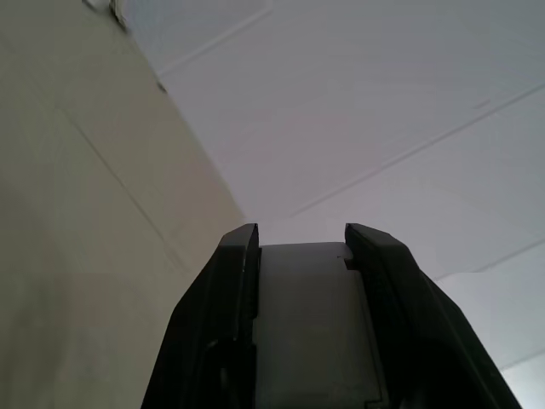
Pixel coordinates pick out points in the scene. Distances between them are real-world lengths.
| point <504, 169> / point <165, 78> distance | 82 centimetres. |
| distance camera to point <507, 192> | 82 centimetres. |
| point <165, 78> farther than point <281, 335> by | 65 centimetres. |
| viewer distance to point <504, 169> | 81 centimetres. |
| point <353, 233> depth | 9 centimetres. |
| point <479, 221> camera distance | 84 centimetres. |
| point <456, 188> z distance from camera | 82 centimetres. |
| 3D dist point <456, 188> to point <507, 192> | 13 centimetres. |
